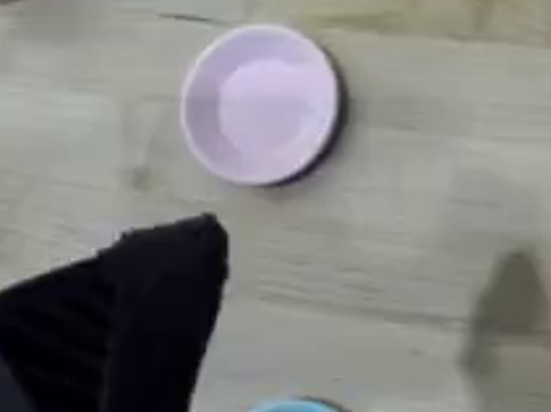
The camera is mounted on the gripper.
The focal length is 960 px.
How far off is the plate near (265, 103) from whoever took this picture?
0.470 m

Can you measure the spot at pixel (429, 105) to the plate near (265, 103)?
0.081 m

Tell me the distance between the spot at pixel (487, 243) and the spot at pixel (343, 194).
0.073 m

Compute the depth of the spot at pixel (322, 397) in camera coordinates.
0.450 m

For this image, determine the depth of the spot at pixel (429, 105).
0.447 m

Along the viewing direction, how far away is the spot at pixel (84, 183)?
0.505 m

Need depth of the spot at pixel (325, 368) from the camera.
0.451 m

